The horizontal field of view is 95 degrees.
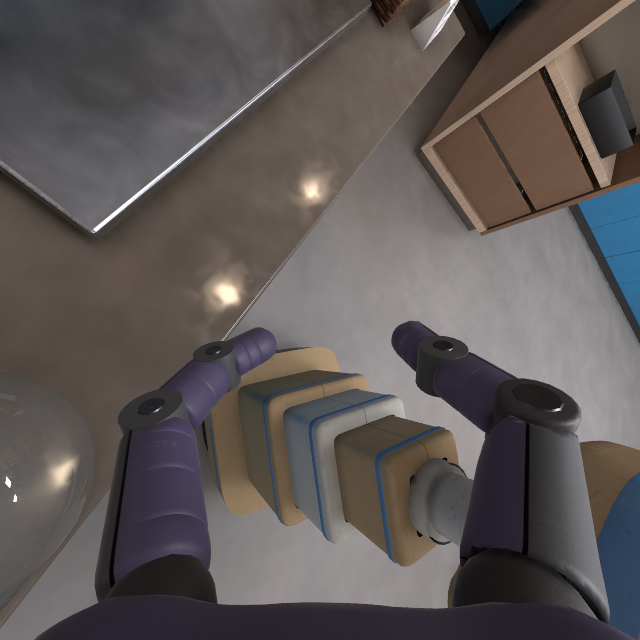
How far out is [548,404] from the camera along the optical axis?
76 millimetres

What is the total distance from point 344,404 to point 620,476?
1.570 feet

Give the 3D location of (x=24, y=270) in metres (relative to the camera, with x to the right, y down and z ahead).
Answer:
(-0.266, -0.045, 0.262)

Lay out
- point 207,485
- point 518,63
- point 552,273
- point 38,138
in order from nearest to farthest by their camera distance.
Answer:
1. point 38,138
2. point 207,485
3. point 518,63
4. point 552,273

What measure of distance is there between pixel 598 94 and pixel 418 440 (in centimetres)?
170.6

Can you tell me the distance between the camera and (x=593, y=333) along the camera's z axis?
313.4 cm

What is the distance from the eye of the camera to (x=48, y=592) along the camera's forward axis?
0.839 meters

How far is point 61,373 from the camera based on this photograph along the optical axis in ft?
0.882

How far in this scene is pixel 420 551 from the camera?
1.609 feet

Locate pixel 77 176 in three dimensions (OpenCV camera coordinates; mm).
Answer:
(-223, -132, 268)

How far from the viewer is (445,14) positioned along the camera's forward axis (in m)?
0.551

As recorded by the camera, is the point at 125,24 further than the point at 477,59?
No

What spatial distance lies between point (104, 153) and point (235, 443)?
2.879 ft

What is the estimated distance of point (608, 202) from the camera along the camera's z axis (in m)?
2.816

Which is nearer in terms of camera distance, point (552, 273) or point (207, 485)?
point (207, 485)

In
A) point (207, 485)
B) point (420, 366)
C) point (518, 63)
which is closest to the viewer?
point (420, 366)

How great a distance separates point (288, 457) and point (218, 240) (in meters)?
0.591

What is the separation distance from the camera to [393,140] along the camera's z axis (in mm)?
1774

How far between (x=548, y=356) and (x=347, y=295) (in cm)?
219.0

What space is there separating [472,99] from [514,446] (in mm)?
2140

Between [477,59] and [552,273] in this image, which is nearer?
[477,59]

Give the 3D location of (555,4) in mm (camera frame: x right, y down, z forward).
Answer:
(1331, -1784, 1649)

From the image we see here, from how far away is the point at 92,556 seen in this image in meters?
0.895
